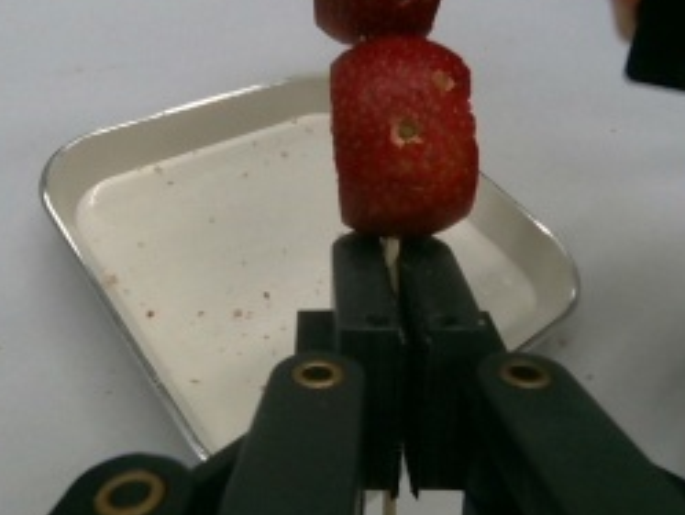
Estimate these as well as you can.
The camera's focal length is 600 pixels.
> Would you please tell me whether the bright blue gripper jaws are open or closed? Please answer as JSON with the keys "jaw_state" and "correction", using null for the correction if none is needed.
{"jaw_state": "closed", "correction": "The gripper jaws are black, not bright blue."}
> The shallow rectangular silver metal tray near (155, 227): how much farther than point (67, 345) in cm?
About 3.3 cm
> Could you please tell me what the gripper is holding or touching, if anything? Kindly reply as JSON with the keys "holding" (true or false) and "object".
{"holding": true, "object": "a thin skewer threaded with red, strawberry-like fruit"}
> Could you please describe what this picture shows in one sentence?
A black robotic gripper holds a thin skewer threaded with red, strawberry-like pieces of fruit above a shallow, light-coloured tray with small reddish specks, on a pale surface.
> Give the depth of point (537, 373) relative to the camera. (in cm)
About 7.2 cm
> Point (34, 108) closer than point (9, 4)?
Yep
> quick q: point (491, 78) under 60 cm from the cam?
Yep
